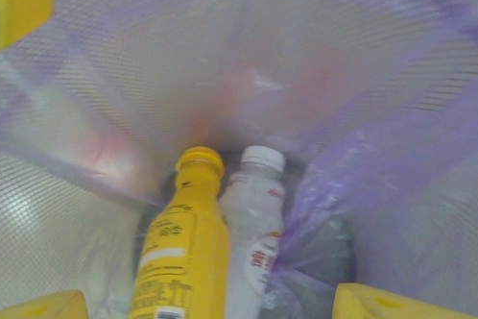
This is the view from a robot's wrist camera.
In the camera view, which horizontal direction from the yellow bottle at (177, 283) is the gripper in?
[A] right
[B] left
[A]
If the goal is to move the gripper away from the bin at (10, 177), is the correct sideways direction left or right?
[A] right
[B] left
[A]
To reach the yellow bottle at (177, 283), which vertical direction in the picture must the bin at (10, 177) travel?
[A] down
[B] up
[A]
